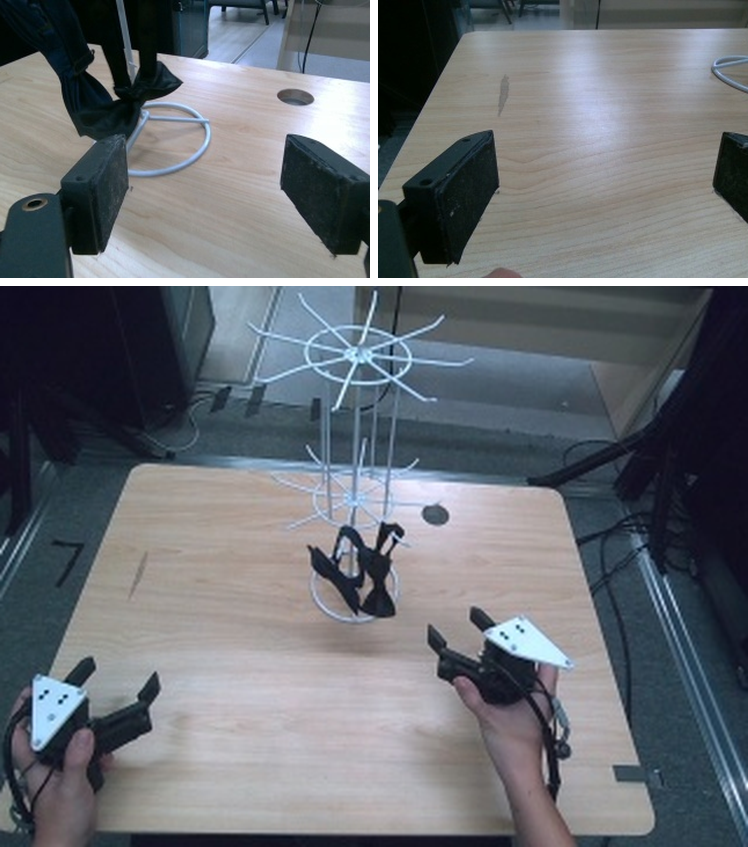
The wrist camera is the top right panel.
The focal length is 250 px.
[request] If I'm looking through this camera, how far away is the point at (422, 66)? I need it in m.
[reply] 1.168 metres
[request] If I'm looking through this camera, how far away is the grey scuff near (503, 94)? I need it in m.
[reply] 0.266 metres
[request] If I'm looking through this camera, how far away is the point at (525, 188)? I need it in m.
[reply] 0.167 metres
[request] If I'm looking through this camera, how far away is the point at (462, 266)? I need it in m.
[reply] 0.128 metres
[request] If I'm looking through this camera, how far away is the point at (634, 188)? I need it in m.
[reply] 0.166 metres
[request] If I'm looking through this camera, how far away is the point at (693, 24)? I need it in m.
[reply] 1.507 metres
